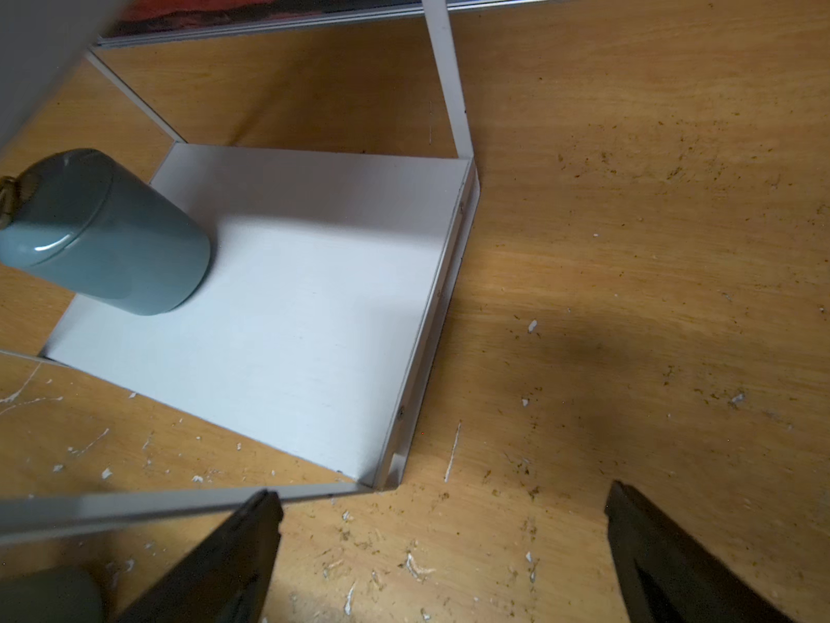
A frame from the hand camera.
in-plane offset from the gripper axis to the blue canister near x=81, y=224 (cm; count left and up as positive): (+18.7, +4.4)
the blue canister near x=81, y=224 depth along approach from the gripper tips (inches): 4.6
